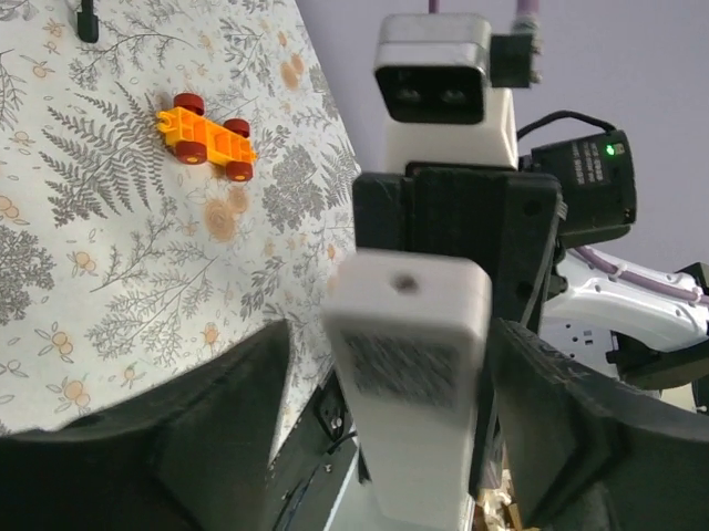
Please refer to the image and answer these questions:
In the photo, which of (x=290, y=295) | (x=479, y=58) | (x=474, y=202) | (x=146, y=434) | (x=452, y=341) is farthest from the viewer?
(x=290, y=295)

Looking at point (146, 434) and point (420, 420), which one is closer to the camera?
point (146, 434)

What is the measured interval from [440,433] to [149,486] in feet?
0.315

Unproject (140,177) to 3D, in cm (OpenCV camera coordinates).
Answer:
(-18.3, -7.6, 42.9)

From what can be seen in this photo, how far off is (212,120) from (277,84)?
0.514ft

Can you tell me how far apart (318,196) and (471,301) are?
587 millimetres

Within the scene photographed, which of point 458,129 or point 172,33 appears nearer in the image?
point 458,129

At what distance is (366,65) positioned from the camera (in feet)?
2.523

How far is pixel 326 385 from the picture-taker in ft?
1.995

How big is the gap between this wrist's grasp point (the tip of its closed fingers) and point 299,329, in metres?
0.451

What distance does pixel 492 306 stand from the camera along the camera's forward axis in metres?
0.183

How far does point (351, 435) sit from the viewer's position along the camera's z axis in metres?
0.603

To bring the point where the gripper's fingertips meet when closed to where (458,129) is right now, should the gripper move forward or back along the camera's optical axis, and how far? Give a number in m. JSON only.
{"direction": "forward", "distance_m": 0.045}

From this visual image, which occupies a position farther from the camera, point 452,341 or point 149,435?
point 452,341

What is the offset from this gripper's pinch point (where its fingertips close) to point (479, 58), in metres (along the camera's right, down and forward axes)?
(0.032, -0.093, 0.015)

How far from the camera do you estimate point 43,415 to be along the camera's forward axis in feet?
1.073

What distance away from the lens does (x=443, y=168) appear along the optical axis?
19.4 centimetres

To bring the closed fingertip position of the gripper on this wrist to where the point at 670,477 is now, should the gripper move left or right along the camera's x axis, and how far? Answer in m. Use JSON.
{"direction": "right", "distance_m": 0.024}

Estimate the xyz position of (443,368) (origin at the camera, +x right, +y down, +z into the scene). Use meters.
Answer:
(0.023, 0.027, 0.121)

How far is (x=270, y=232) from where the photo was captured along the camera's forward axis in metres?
0.575

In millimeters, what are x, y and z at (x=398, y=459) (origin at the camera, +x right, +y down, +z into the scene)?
(15, 67, 161)

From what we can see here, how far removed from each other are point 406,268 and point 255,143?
497mm

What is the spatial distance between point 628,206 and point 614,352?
27.3cm

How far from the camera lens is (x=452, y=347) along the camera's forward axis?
11.5 centimetres

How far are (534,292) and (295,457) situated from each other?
1.395 feet

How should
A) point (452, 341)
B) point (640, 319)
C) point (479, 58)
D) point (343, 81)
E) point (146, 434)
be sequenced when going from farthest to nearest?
1. point (343, 81)
2. point (640, 319)
3. point (479, 58)
4. point (452, 341)
5. point (146, 434)

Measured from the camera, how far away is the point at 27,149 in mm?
351
